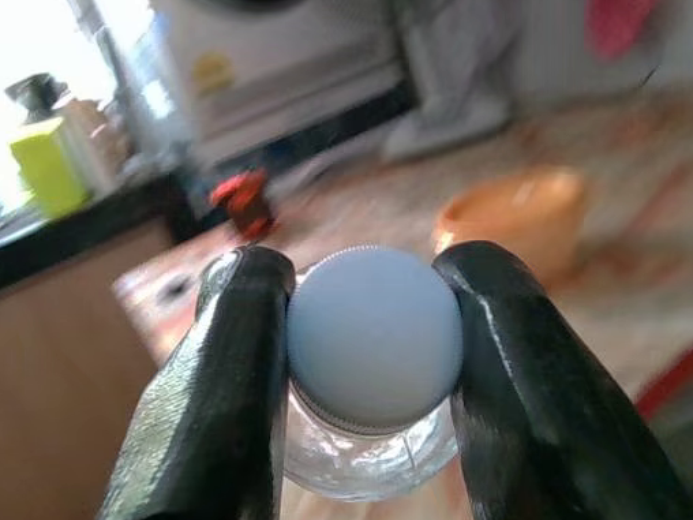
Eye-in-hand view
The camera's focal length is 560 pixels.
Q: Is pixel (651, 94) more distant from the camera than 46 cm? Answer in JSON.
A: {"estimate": true}
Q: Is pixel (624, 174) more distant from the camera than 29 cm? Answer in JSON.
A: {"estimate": true}
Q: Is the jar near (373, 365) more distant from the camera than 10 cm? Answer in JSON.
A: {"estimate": false}
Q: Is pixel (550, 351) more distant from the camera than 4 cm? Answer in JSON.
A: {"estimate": true}
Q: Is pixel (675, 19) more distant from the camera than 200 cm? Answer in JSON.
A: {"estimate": false}
